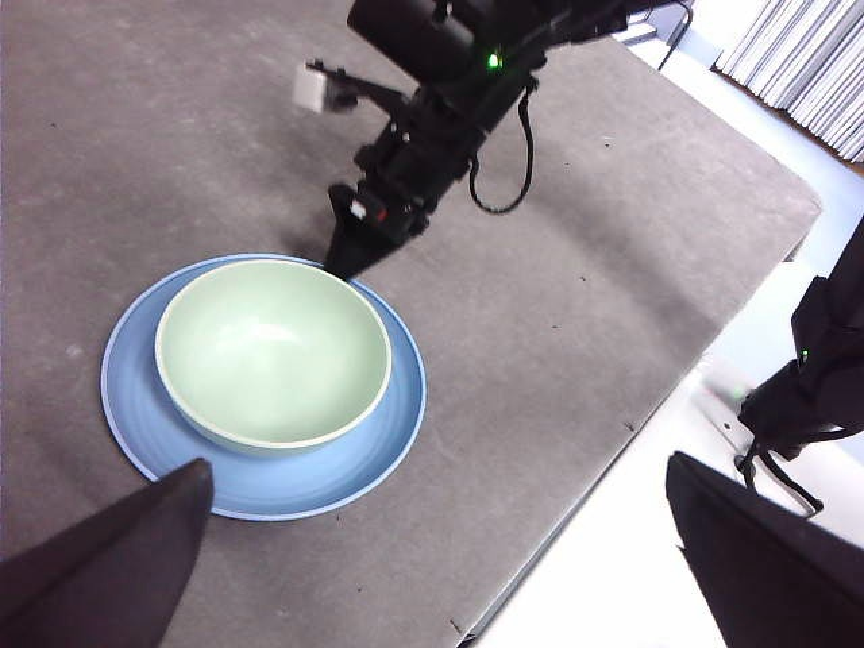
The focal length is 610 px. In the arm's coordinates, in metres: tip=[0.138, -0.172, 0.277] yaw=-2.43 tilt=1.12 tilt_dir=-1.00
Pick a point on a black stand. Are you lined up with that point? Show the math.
Black stand: at (810, 392)
Where the gripper would land if it went straight down: below the picture
Gap right in the picture ≈ 0.344 m
Gap up in the picture ≈ 0.218 m
Picture right, in the arm's axes = (cos(yaw), sin(yaw)) = (cos(-2.43), sin(-2.43)) = (-0.757, -0.653)
Picture up, in the arm's axes = (-sin(yaw), cos(yaw)) = (0.653, -0.757)
Move = gap right × picture right + gap up × picture up = 0.344 × (-0.757, -0.653) + 0.218 × (0.653, -0.757) = (-0.118, -0.390) m
New position = tip + move = (0.138, -0.172) + (-0.118, -0.390) = (0.020, -0.562) m
Length of the move = √((-0.118)² + (-0.390)²) = 0.407 m
Lined up (within 0.02 m)? 0.407 ≥ 0.02, so no
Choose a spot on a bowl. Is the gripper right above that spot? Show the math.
Bowl: at (272, 351)
Where the gripper would land if it went straight down: below the picture
Gap right in the picture ≈ -0.056 m
Gap up in the picture ≈ 0.214 m
Picture right, in the arm's axes = (cos(yaw), sin(yaw)) = (cos(-2.43), sin(-2.43)) = (-0.757, -0.653)
Picture up, in the arm's axes = (-sin(yaw), cos(yaw)) = (0.653, -0.757)
Move = gap right × picture right + gap up × picture up = -0.056 × (-0.757, -0.653) + 0.214 × (0.653, -0.757) = (0.182, -0.125) m
New position = tip + move = (0.138, -0.172) + (0.182, -0.125) = (0.320, -0.297) m
Length of the move = √(0.182² + (-0.125)²) = 0.221 m
Lined up (within 0.02 m)? 0.221 ≥ 0.02, so no
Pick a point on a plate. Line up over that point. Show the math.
Plate: at (394, 429)
Where the gripper would land if it went straight down: below the picture
Gap right in the picture ≈ 0.035 m
Gap up in the picture ≈ 0.166 m
Picture right, in the arm's axes = (cos(yaw), sin(yaw)) = (cos(-2.43), sin(-2.43)) = (-0.757, -0.653)
Picture up, in the arm's axes = (-sin(yaw), cos(yaw)) = (0.653, -0.757)
Move = gap right × picture right + gap up × picture up = 0.035 × (-0.757, -0.653) + 0.166 × (0.653, -0.757) = (0.082, -0.149) m
New position = tip + move = (0.138, -0.172) + (0.082, -0.149) = (0.220, -0.321) m
Length of the move = √(0.082² + (-0.149)²) = 0.170 m
Lined up already (within 0.02 m)? 0.170 ≥ 0.02, so no
